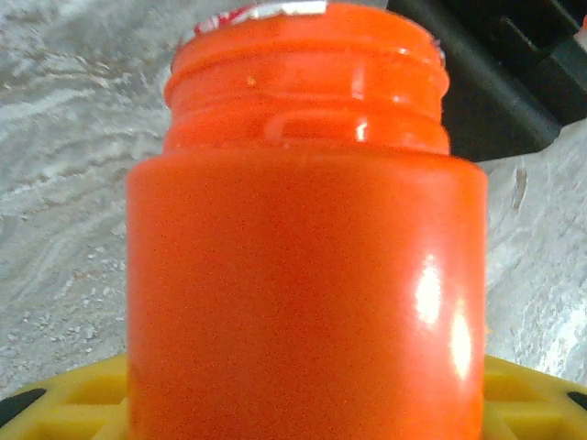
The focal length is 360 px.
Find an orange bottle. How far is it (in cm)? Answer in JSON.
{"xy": [306, 217], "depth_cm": 4.6}
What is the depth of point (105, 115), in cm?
22.7
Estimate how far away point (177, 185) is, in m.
0.050
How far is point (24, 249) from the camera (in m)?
0.208
